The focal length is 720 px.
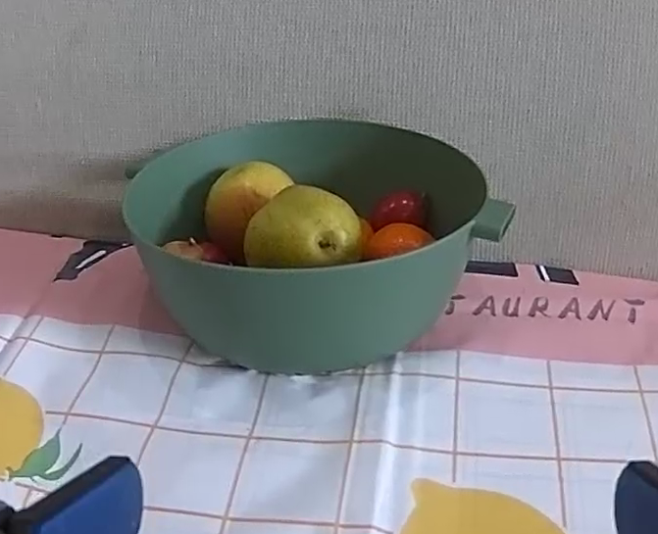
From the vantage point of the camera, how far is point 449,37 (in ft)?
1.45

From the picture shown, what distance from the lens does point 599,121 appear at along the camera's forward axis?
17.28 inches

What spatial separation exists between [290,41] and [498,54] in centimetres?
13.2

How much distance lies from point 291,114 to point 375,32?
0.246ft

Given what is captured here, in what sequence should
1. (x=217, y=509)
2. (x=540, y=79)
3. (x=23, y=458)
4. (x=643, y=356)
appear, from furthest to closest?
(x=540, y=79) > (x=643, y=356) > (x=23, y=458) > (x=217, y=509)

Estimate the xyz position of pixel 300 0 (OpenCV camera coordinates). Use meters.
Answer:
(-0.020, -0.171, 0.452)

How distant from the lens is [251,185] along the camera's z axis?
42.3cm

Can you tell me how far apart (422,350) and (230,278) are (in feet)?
0.40

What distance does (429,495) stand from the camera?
306 mm

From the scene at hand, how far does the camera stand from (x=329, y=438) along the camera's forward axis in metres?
0.34

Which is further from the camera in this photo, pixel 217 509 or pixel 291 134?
pixel 291 134

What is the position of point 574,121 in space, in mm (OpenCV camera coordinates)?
(154, -93, 442)

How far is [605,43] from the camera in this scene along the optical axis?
1.399 ft

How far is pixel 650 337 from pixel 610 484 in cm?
11.4

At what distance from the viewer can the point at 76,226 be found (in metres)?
0.53

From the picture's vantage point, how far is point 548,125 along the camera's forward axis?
1.462 ft

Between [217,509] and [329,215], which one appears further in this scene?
[329,215]

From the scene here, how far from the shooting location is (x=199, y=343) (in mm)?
376

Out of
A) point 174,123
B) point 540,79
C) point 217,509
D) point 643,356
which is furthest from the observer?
point 174,123

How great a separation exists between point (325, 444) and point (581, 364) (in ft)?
0.47

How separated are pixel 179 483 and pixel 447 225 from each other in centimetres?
20.9

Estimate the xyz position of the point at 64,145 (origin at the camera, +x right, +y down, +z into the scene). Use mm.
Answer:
(-192, -88, 505)

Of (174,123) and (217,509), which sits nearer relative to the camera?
(217,509)
